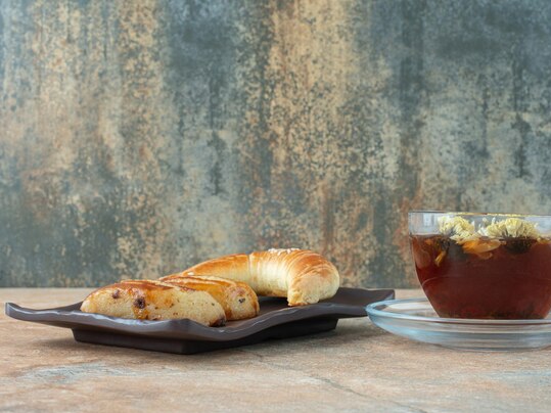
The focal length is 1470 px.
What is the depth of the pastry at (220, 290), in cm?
84.7
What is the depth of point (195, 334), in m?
0.815
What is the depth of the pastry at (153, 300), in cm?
80.7
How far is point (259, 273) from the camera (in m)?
0.945
